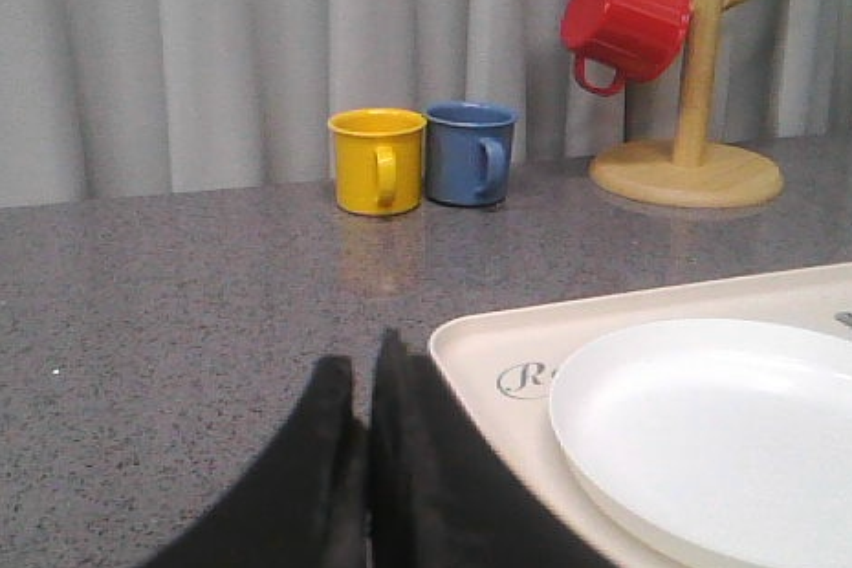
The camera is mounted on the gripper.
Rotate the picture 90 degrees anticlockwise: which edge, bottom or top, is the round white plate located at (786, 460) now closer to? top
Suppose the round white plate located at (786, 460) gets nudged to the left in the picture; would it end up more centred? yes
